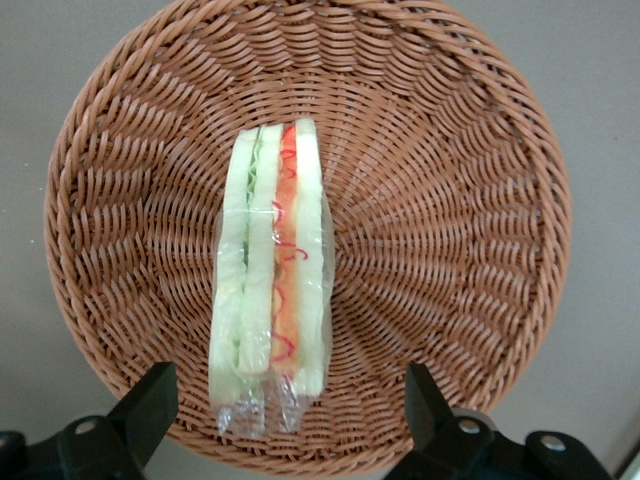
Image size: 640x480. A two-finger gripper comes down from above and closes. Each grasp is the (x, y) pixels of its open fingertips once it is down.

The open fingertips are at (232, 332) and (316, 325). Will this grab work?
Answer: No

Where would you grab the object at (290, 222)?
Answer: [[179, 282], [364, 252]]

